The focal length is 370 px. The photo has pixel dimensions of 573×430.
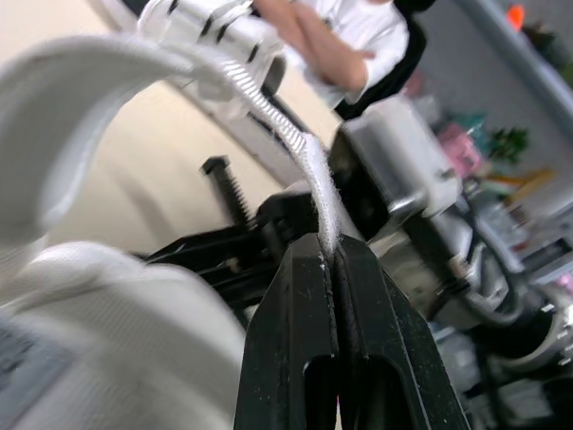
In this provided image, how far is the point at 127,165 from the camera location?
0.22 m

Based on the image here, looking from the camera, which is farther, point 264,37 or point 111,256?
point 264,37

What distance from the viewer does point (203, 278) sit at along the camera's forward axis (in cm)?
15.1

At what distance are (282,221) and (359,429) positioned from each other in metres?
0.11

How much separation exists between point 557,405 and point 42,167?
0.32m

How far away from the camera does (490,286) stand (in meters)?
0.22

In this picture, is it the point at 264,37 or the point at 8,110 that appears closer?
the point at 8,110

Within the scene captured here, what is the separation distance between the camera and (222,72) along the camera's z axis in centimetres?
7.3

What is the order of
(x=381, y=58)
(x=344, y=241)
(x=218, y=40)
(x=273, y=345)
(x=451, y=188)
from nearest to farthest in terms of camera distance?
(x=273, y=345)
(x=344, y=241)
(x=451, y=188)
(x=218, y=40)
(x=381, y=58)

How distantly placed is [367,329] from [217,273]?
0.344ft

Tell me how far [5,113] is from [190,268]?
90mm

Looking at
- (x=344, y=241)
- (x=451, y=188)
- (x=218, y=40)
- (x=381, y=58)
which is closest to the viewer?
(x=344, y=241)

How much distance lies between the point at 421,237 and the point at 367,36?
106.7cm

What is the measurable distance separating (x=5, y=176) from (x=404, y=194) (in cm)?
11.4

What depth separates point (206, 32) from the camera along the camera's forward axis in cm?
29.2

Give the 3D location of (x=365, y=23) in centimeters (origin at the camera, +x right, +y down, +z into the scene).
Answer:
(22.4, -54.2, 105.1)

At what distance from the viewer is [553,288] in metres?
0.26

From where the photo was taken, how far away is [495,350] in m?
0.26

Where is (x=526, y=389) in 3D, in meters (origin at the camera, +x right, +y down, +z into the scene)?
(0.172, 0.125, 0.263)

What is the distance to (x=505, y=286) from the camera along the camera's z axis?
219 millimetres

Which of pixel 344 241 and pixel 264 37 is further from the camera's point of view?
pixel 264 37

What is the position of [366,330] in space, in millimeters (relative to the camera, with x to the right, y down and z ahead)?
(13, 19, 61)

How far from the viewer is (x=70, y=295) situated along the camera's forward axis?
0.10 metres
